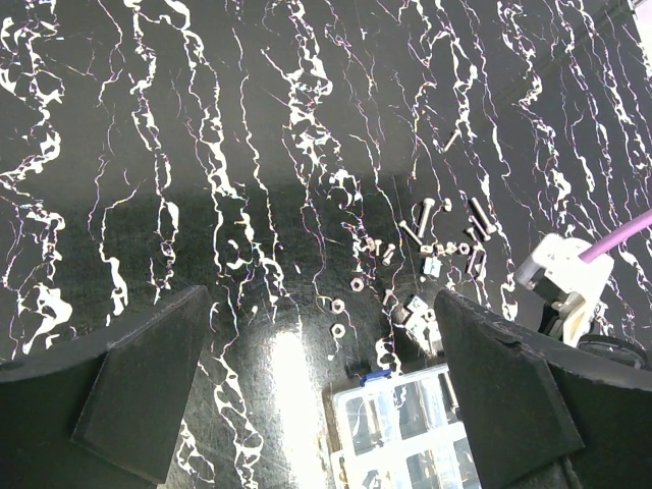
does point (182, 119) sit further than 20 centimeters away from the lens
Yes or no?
Yes
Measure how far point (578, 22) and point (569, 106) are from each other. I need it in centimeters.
Approximately 15.8 centimeters
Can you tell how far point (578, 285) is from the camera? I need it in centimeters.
Approximately 23.5 centimeters
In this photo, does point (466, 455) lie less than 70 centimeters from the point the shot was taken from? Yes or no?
Yes
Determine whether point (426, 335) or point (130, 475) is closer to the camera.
Point (130, 475)
